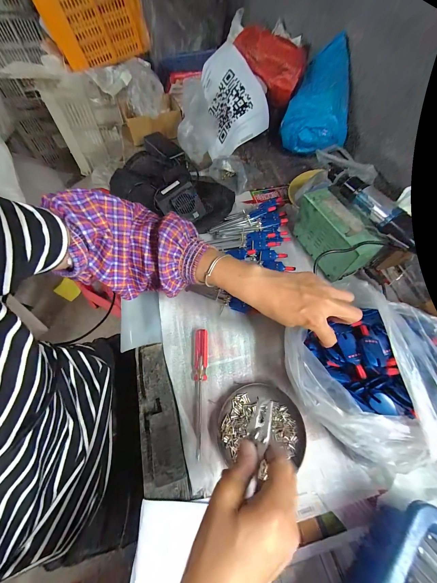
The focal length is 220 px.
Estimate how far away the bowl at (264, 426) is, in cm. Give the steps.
Edges: (249, 383), (297, 470)
Actual size: about 14.0 cm
Apparent size = sqrt((297 - 249)^2 + (470 - 383)^2) = 99 px
Distance from the camera = focal length * actual size / apparent size = 220 * 14.0 / 99 = 31.1 cm
